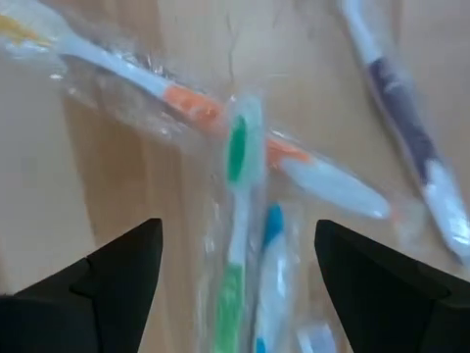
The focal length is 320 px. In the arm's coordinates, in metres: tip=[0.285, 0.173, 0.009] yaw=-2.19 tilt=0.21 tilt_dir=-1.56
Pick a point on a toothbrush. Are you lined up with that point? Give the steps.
Toothbrush: at (391, 92)
Spot straight below the gripper: (225, 210)
Gap right in the picture ≈ 0.070 m
Gap up in the picture ≈ 0.047 m
Picture right, in the arm's axes = (cos(yaw), sin(yaw)) = (cos(-2.19), sin(-2.19)) = (-0.580, -0.814)
Picture up, in the arm's axes = (-sin(yaw), cos(yaw)) = (0.814, -0.580)
Move = gap right × picture right + gap up × picture up = 0.070 × (-0.580, -0.814) + 0.047 × (0.814, -0.580) = (-0.002, -0.084) m
Target = tip + move = (0.285, 0.173) + (-0.002, -0.084) = (0.283, 0.089) m
Distance to move = √((-0.002)² + (-0.084)²) = 0.084 m
Lined up (within 0.02 m)? 0.084 ≥ 0.02, so no
